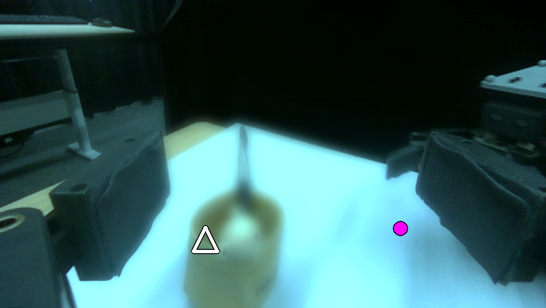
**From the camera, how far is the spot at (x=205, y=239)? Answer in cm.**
approx. 23.7 cm

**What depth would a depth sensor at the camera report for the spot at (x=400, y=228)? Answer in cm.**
approx. 34.7 cm

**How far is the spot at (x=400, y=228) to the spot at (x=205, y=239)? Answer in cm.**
approx. 24.4 cm

